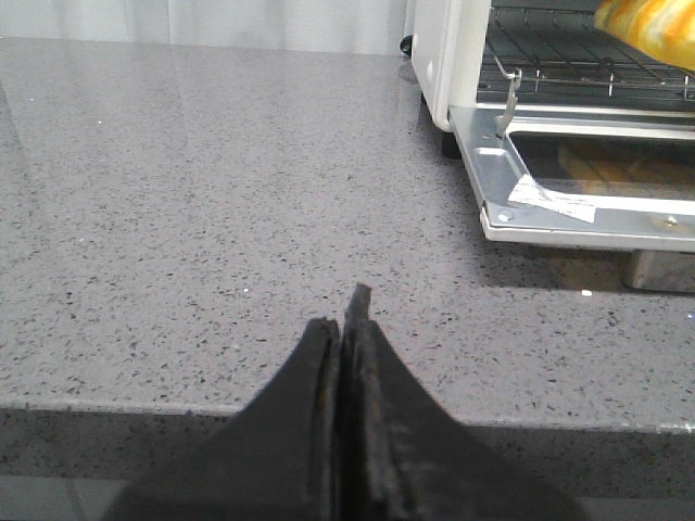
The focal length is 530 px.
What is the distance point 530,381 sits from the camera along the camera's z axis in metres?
0.200

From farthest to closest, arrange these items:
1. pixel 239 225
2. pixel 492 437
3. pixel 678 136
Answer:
pixel 678 136, pixel 239 225, pixel 492 437

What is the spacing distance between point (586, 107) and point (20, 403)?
1.202 ft

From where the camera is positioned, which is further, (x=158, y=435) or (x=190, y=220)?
(x=190, y=220)

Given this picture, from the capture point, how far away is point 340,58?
0.703 metres

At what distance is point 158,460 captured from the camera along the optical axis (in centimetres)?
19.1

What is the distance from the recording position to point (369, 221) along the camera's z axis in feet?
1.002

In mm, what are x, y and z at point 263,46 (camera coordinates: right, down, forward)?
(-117, -261, 735)

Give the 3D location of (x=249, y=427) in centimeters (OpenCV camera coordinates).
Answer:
(-1.3, 2.6, 7.3)

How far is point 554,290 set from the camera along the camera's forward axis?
25.2cm

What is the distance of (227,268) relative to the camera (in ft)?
0.847

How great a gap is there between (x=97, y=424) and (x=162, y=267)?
89 millimetres

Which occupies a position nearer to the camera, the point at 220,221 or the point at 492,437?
the point at 492,437

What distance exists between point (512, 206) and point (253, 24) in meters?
0.583

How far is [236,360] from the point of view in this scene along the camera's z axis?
0.204 meters

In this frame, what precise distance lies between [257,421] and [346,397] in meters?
0.034

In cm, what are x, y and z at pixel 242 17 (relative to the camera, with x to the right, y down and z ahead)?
(-14.1, -29.3, 71.7)

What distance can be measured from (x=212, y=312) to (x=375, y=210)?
0.127m

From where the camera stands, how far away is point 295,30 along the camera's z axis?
0.725 meters

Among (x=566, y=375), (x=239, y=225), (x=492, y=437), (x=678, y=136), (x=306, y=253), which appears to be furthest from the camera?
(x=678, y=136)

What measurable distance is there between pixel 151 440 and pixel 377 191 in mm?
204

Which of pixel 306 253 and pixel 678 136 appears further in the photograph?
pixel 678 136

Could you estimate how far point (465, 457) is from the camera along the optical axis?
0.067 m
